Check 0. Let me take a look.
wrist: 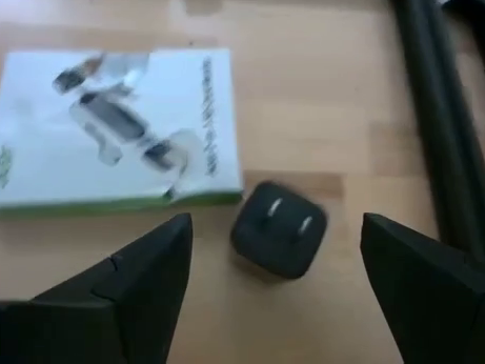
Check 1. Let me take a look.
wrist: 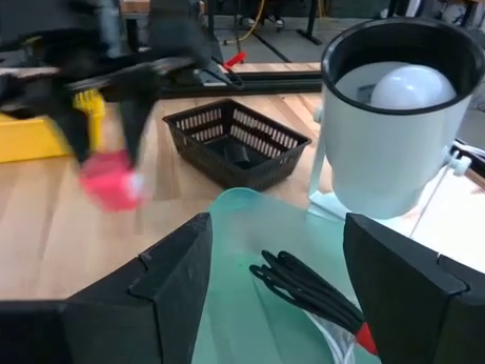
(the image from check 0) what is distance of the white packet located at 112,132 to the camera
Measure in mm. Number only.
168

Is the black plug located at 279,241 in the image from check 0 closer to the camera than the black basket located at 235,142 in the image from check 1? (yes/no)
yes

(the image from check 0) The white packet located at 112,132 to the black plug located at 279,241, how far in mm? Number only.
96

